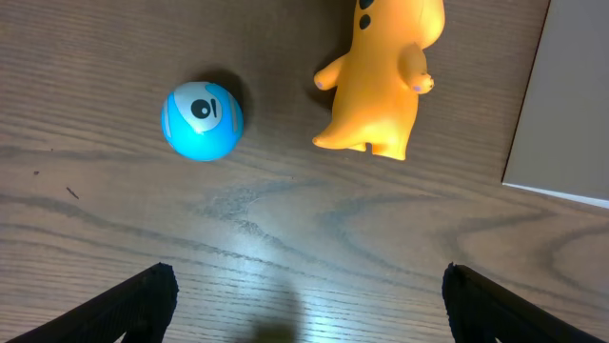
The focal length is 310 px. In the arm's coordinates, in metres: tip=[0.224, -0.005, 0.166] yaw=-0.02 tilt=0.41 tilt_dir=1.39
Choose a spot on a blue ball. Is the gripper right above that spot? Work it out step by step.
Blue ball: at (202, 114)
Where the gripper would land: (292, 199)
Error right in the picture ≈ -0.062 m
Error up in the picture ≈ 0.066 m
Picture right, in the arm's axes = (cos(yaw), sin(yaw)) = (cos(-0.02), sin(-0.02)) = (1.000, -0.020)
Picture up, in the arm's axes = (-sin(yaw), cos(yaw)) = (0.020, 1.000)
Move = error right · picture right + error up · picture up = -0.062 · (1.000, -0.020) + 0.066 · (0.020, 1.000) = (-0.061, 0.067) m
Goal = tip + move = (0.224, -0.005) + (-0.061, 0.067) = (0.163, 0.062) m
Distance to move = √((-0.061)² + 0.067²) = 0.091 m
Lined up (within 0.02 m)? 0.091 ≥ 0.02, so no
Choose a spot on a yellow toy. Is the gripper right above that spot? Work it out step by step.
Yellow toy: at (379, 75)
Where the gripper would land: (292, 199)
Error right in the picture ≈ 0.057 m
Error up in the picture ≈ 0.093 m
Picture right, in the arm's axes = (cos(yaw), sin(yaw)) = (cos(-0.02), sin(-0.02)) = (1.000, -0.020)
Picture up, in the arm's axes = (-sin(yaw), cos(yaw)) = (0.020, 1.000)
Move = error right · picture right + error up · picture up = 0.057 · (1.000, -0.020) + 0.093 · (0.020, 1.000) = (0.059, 0.092) m
Goal = tip + move = (0.224, -0.005) + (0.059, 0.092) = (0.283, 0.087) m
Distance to move = √(0.059² + 0.092²) = 0.109 m
Lined up (within 0.02 m)? 0.109 ≥ 0.02, so no
